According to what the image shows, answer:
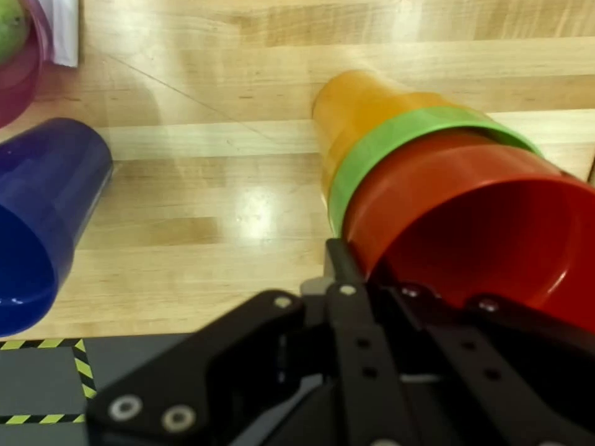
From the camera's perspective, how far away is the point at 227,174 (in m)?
0.353

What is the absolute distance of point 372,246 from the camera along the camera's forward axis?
5.93 inches

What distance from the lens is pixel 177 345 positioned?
10.2 centimetres

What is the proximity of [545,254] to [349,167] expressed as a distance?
0.086 m

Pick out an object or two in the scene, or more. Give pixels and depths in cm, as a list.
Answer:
- red cup [490, 216]: 21.0 cm
- green cup [416, 125]: 17.4 cm
- navy cup [0, 229]: 24.5 cm

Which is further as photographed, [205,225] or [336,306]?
[205,225]

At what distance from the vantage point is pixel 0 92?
304 mm

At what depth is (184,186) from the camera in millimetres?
354

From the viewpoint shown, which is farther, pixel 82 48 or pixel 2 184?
pixel 82 48

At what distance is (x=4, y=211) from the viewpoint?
0.767 feet

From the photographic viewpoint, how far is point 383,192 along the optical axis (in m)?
0.160

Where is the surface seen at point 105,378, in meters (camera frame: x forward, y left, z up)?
(1.631, 0.703, -0.569)

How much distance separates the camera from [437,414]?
8.8 centimetres

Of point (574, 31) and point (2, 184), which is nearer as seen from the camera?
point (2, 184)

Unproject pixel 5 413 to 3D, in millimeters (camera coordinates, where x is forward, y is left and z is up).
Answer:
(1671, 1106, -724)

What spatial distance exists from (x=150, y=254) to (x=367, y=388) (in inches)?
12.77

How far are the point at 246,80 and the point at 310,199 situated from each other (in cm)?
10.6

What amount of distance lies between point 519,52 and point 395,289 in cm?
27.7
